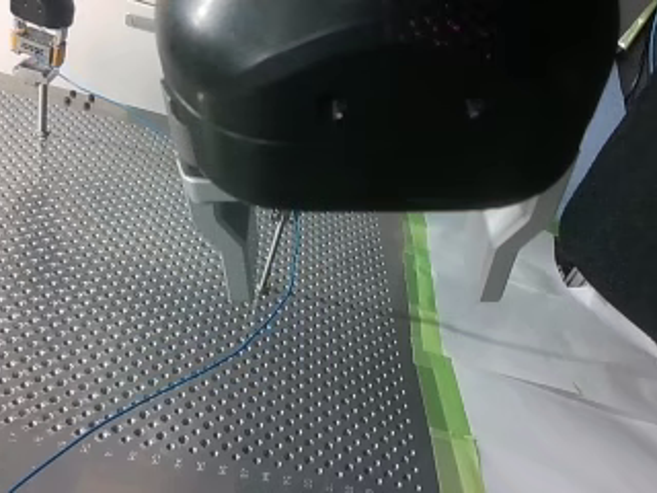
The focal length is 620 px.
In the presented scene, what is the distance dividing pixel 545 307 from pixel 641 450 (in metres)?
0.27

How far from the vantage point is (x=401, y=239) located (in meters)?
0.97

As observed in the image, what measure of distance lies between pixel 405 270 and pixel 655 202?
1.303 feet

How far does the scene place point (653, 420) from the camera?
81.2 centimetres

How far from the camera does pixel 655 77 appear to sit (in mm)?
994

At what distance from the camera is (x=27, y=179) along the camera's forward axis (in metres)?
0.81

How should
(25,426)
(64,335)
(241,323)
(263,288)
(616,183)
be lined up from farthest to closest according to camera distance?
(616,183), (263,288), (241,323), (64,335), (25,426)

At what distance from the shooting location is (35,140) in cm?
88.5

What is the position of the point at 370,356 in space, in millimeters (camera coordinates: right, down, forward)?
(50, 130, 732)

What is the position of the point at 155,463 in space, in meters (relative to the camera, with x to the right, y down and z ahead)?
(-0.152, 0.190, 0.540)

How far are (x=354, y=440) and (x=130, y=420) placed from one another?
0.22 metres

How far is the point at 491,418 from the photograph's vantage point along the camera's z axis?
71.4cm

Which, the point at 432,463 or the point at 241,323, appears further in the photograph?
the point at 241,323

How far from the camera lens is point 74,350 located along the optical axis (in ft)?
2.00

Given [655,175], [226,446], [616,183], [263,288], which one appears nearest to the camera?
[226,446]

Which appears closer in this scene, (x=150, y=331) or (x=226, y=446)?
(x=226, y=446)

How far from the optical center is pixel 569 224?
1.11 m

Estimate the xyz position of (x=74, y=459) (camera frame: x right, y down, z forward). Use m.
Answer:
(-0.215, 0.180, 0.520)

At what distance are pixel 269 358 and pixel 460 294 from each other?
13.41 inches

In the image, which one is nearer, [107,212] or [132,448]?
[132,448]

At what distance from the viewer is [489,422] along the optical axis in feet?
2.32

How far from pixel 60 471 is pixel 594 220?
0.89 m

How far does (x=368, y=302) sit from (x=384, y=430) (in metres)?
0.20
